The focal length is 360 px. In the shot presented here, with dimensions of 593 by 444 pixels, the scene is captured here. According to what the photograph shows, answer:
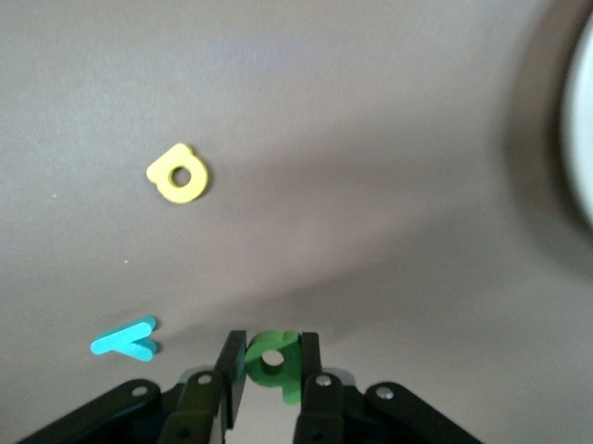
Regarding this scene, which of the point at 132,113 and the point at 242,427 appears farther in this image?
the point at 242,427

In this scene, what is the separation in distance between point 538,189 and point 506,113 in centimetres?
4.7

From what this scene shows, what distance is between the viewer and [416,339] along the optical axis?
0.214 m

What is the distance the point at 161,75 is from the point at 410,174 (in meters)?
0.135

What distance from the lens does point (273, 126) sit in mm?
181

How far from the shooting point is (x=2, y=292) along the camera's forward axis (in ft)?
0.623

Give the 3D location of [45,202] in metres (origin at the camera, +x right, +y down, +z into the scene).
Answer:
(-0.129, -0.011, 0.181)

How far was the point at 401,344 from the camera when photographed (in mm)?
214

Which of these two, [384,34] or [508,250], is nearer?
[384,34]

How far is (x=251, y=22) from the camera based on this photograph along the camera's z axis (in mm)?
169

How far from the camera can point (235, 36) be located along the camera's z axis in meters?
0.170

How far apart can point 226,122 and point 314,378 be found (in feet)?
0.412

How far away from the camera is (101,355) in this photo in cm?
20.2

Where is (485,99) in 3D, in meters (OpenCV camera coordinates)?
(0.096, -0.064, 0.184)

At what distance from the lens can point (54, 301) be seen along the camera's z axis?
193 mm

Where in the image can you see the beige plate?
(579, 139)

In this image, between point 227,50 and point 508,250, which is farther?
point 508,250

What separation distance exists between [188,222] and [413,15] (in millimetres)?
153
